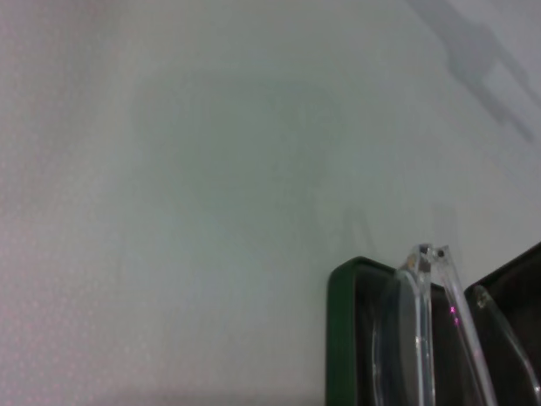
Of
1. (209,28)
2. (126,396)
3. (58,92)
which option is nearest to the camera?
(126,396)

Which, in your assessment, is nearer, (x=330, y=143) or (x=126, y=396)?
(x=126, y=396)

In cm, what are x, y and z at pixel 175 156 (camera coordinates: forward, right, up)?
(21.3, -3.8, 1.9)

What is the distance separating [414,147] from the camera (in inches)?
12.45

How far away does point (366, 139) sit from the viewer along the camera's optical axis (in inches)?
11.56

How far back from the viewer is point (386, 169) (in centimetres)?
29.2

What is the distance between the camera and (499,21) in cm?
47.6

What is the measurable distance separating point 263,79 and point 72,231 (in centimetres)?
12.9

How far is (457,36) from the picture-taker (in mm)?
415

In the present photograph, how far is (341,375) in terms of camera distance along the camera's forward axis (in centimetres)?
20.2

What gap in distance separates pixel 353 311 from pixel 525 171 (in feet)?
0.788

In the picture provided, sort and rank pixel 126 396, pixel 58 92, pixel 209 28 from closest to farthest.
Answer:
pixel 126 396, pixel 58 92, pixel 209 28

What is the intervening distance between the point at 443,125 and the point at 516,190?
0.073 meters

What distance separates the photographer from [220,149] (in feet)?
0.749

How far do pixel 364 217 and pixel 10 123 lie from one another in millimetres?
162

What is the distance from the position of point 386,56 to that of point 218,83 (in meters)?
0.144

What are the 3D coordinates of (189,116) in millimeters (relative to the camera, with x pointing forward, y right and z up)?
(227, -35, 37)

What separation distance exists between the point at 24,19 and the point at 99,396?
0.457ft

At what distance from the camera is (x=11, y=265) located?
16.1 cm

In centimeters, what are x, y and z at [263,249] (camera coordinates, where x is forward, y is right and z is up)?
(21.9, -0.3, -1.9)

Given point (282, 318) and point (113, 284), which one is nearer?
point (113, 284)

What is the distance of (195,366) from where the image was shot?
0.181 meters
